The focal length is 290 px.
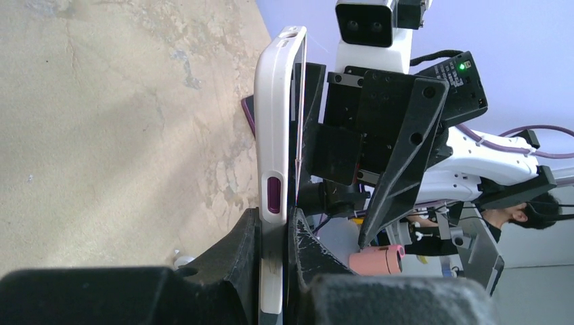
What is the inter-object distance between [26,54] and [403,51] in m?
0.300

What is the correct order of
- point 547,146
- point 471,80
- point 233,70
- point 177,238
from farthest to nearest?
point 547,146 → point 233,70 → point 177,238 → point 471,80

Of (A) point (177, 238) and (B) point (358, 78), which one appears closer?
(B) point (358, 78)

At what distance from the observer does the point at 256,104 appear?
0.337ft

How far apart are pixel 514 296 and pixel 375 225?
144.56 inches

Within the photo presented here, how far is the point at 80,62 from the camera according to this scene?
0.270 meters

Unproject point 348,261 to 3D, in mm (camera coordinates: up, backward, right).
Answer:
(-274, -826, 162)

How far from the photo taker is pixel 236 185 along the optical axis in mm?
447

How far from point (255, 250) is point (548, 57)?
30.17 inches

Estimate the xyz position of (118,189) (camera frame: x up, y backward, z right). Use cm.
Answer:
(-2.3, -27.7, -16.6)

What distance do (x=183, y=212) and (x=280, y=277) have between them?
0.816ft

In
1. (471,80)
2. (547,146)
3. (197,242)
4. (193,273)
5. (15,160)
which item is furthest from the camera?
(547,146)

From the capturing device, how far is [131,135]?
0.302 meters

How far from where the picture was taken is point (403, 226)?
1.491 meters

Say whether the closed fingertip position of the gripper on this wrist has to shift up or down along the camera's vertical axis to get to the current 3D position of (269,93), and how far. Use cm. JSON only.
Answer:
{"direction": "up", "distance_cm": 4.9}

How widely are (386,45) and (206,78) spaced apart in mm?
297

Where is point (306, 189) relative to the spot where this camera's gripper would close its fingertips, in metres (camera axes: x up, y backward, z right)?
(-0.021, -0.418, 0.038)

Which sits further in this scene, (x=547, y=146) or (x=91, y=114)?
(x=547, y=146)

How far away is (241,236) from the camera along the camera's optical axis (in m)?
0.104

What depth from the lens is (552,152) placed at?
0.692 meters

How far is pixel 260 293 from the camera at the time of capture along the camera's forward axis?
12.3 centimetres

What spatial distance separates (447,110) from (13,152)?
358 mm

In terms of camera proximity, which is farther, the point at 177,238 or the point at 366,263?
the point at 366,263

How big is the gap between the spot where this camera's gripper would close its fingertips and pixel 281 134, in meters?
0.056

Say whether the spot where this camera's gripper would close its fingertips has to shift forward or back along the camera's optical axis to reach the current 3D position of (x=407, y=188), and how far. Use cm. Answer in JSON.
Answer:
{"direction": "forward", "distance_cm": 5.9}

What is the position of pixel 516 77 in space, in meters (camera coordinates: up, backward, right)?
(0.190, -0.622, 0.486)

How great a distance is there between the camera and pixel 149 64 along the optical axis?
1.126 ft
